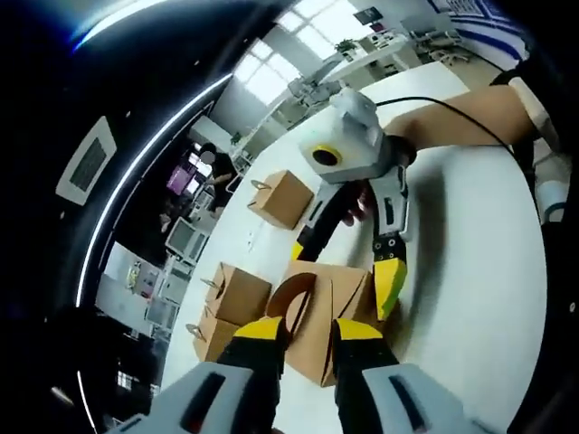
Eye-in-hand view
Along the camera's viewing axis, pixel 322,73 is 332.3 cm out.
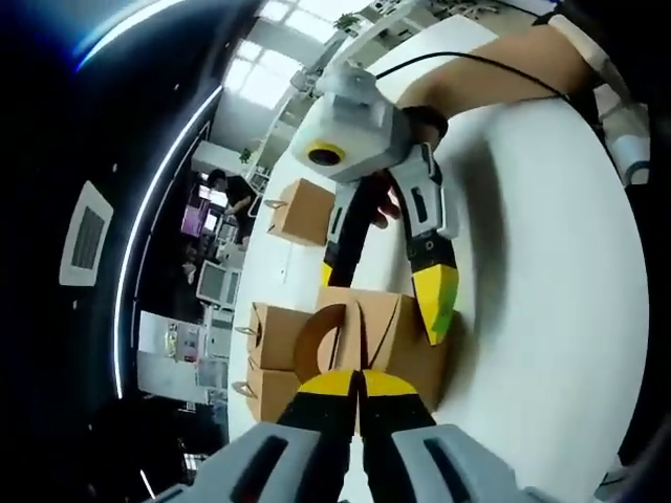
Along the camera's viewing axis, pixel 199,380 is 222.3 cm out.
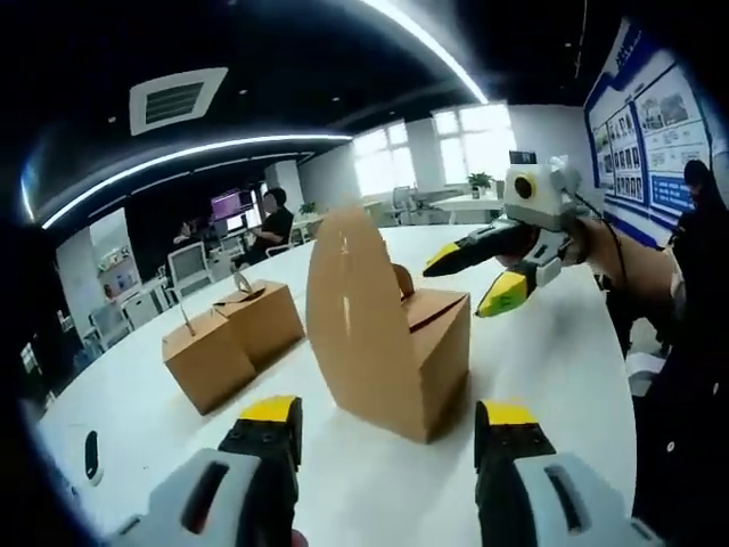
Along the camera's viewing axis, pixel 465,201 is 208.7 cm out.
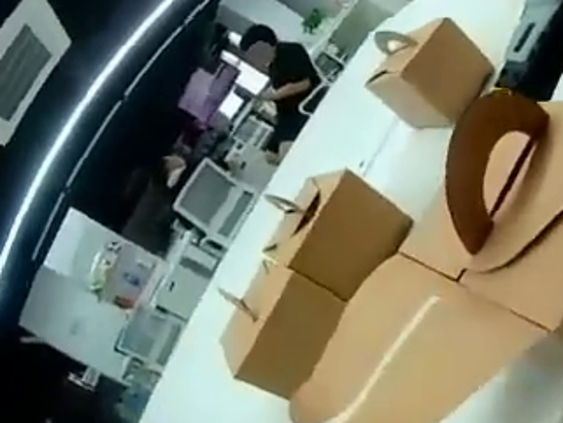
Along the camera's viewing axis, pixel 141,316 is 296.5 cm out.
